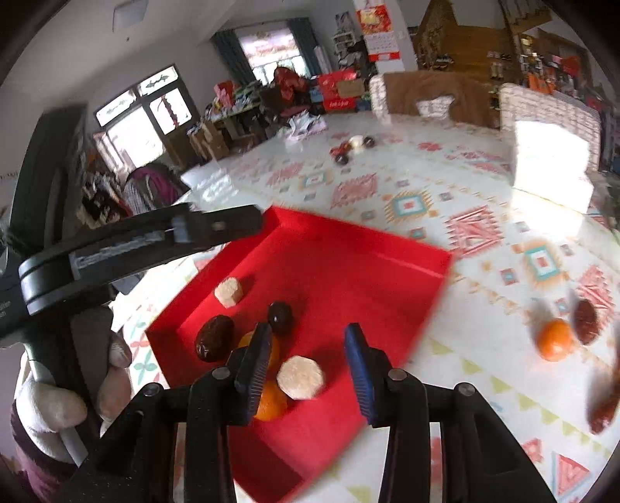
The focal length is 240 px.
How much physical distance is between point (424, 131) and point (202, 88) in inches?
205.27

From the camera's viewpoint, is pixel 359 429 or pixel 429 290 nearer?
pixel 359 429

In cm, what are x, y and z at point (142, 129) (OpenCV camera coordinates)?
(-316.5, -266.0, 320.3)

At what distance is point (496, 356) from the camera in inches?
5.06

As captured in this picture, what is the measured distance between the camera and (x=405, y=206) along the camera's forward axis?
10.72 inches

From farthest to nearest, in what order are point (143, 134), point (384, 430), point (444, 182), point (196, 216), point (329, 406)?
point (143, 134), point (444, 182), point (329, 406), point (384, 430), point (196, 216)

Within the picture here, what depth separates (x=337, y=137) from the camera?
51.9 centimetres

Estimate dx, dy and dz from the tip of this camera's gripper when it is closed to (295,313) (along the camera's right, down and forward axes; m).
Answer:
(-0.011, 0.006, 0.087)

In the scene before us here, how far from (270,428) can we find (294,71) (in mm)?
3752

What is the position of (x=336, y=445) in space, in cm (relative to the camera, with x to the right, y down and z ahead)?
(2.1, 12.2, 12.8)

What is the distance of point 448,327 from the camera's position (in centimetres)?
16.0

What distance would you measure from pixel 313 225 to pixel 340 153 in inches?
8.20

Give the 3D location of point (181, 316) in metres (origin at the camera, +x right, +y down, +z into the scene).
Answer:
(-0.147, 0.058, 0.250)

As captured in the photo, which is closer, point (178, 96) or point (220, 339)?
point (220, 339)

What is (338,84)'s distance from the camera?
197.6 cm

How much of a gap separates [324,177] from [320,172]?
2.5 centimetres

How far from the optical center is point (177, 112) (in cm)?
351.4

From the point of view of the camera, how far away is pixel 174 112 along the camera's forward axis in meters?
3.487

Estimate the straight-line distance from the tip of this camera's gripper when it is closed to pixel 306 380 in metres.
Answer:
0.042

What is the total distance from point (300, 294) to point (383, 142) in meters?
0.389

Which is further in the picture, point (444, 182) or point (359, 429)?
point (444, 182)

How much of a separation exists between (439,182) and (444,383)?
26.9cm

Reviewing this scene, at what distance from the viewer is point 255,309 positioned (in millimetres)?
234

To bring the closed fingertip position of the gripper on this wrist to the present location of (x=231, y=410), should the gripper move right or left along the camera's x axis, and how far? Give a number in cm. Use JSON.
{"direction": "left", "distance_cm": 2.5}

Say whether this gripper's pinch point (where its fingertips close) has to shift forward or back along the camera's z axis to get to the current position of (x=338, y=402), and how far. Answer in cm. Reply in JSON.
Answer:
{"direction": "forward", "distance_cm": 2.1}

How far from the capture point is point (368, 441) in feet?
0.413

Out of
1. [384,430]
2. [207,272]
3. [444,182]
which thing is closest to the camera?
[384,430]
